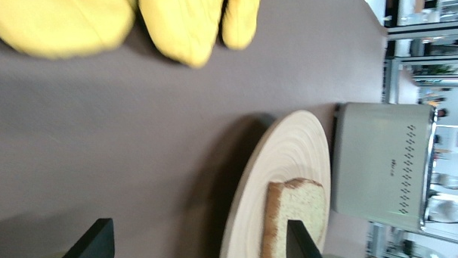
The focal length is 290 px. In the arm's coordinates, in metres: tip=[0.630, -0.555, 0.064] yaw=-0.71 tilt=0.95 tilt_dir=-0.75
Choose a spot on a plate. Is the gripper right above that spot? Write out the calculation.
Plate: pixel (292, 168)
Where the gripper would land: (125, 210)
Offset right in the image ≈ 0.232 m
Offset up in the image ≈ -0.020 m, after correcting for the viewing angle (in raw pixels, the point is above the landing spot)
Image right, in the arm's axes = (cos(yaw), sin(yaw)) = (cos(-0.71), sin(-0.71)) = (0.758, -0.652)
Image up, in the arm's axes = (-sin(yaw), cos(yaw)) = (0.652, 0.758)
Move = offset right · image right + offset up · image up = 0.232 · (0.758, -0.652) + (-0.020) · (0.652, 0.758) = (0.163, -0.166) m
Goal = tip + move = (0.630, -0.555) + (0.163, -0.166) = (0.793, -0.721) m
Distance to move = √(0.163² + (-0.166)²) = 0.233 m
Lined up (within 0.02 m)? 0.233 ≥ 0.02, so no
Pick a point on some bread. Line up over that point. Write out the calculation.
Bread: pixel (301, 204)
Where the gripper would land: (125, 210)
Offset right in the image ≈ 0.231 m
Offset up in the image ≈ -0.064 m, after correcting for the viewing angle (in raw pixels, the point is above the landing spot)
Image right, in the arm's axes = (cos(yaw), sin(yaw)) = (cos(-0.71), sin(-0.71)) = (0.758, -0.652)
Image up, in the arm's axes = (-sin(yaw), cos(yaw)) = (0.652, 0.758)
Move = offset right · image right + offset up · image up = 0.231 · (0.758, -0.652) + (-0.064) · (0.652, 0.758) = (0.133, -0.199) m
Goal = tip + move = (0.630, -0.555) + (0.133, -0.199) = (0.763, -0.754) m
Distance to move = √(0.133² + (-0.199)²) = 0.239 m
Lined up before moving (within 0.02 m)? 0.239 ≥ 0.02, so no
